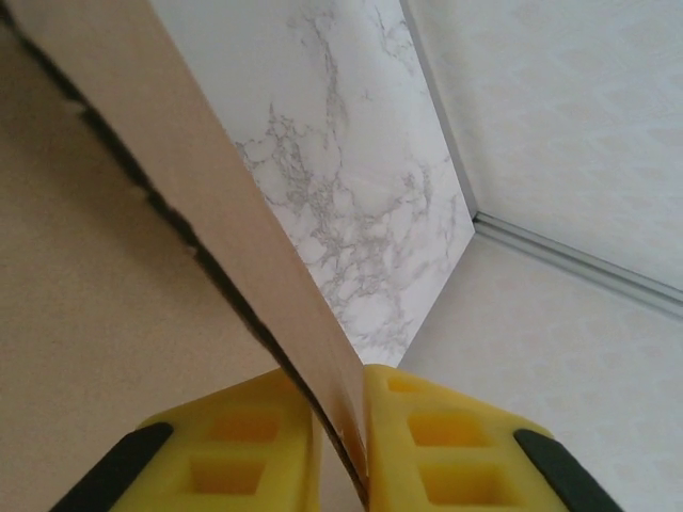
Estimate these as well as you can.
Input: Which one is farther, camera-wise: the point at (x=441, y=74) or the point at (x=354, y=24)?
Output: point at (x=441, y=74)
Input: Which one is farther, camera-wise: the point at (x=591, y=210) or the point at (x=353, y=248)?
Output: point at (x=591, y=210)
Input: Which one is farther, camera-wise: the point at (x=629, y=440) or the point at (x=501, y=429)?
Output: point at (x=629, y=440)
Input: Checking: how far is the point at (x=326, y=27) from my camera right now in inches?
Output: 10.2
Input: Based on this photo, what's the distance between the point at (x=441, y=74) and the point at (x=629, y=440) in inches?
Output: 22.1
